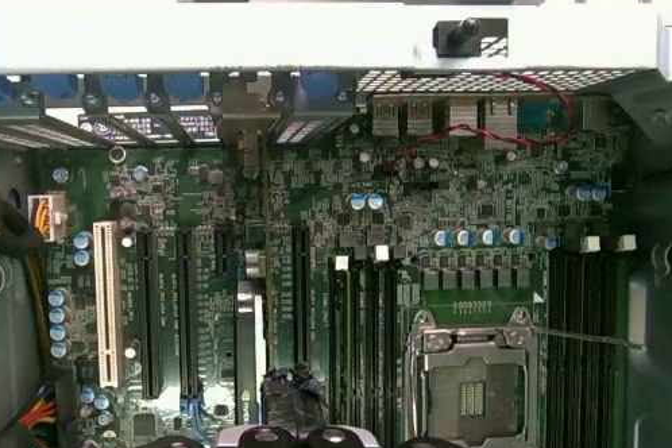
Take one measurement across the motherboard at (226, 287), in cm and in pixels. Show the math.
Real span: about 27.3 cm
Opposite edges: (51, 289), (550, 285)
Span in pixels = sqrt((550 - 51)^2 + (289 - 285)^2) = 499 px
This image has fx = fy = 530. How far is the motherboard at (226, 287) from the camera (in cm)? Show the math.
Distance from the camera = focal length * real span / span in pixels = 530 * 27.3 / 499 = 29.0 cm
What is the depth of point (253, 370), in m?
0.286
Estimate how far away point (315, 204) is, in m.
0.286
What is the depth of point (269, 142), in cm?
27.4
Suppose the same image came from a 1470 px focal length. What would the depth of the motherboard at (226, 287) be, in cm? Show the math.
Distance from the camera = focal length * real span / span in pixels = 1470 * 27.3 / 499 = 80.4 cm
